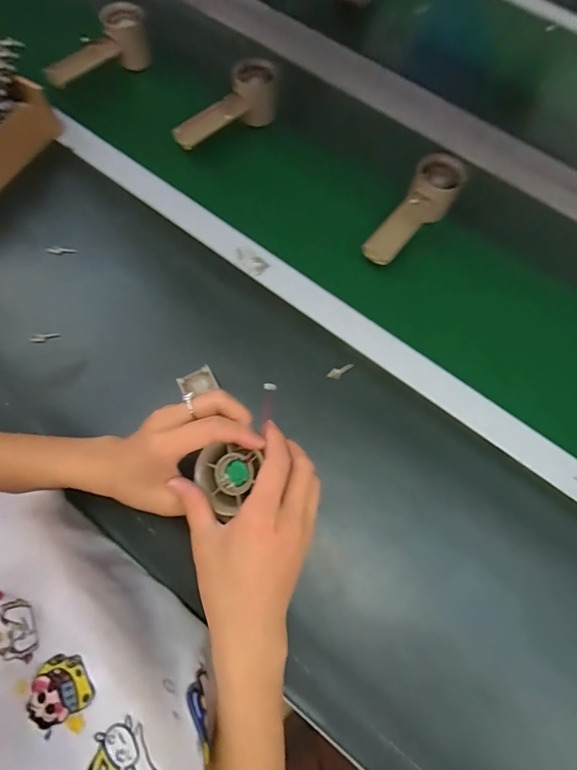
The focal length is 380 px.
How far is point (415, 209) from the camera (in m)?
0.43
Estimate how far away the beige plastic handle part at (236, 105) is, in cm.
50.9
